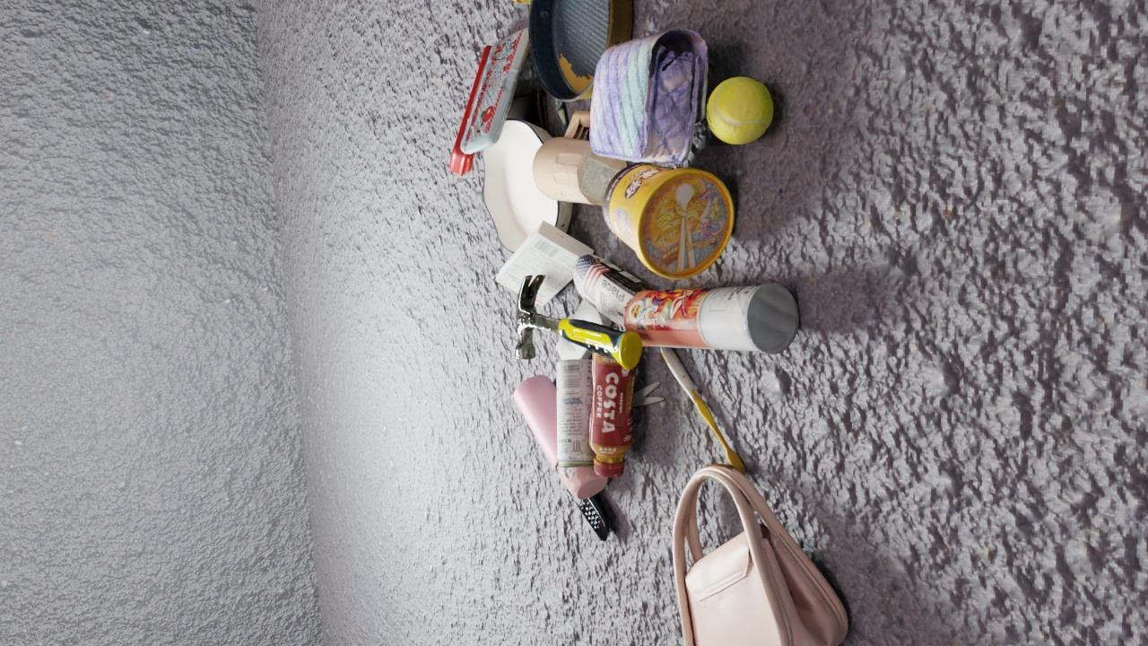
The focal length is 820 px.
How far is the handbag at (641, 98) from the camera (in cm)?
90.3
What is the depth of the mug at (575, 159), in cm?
106.2
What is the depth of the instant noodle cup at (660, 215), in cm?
91.1
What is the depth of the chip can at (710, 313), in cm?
90.2
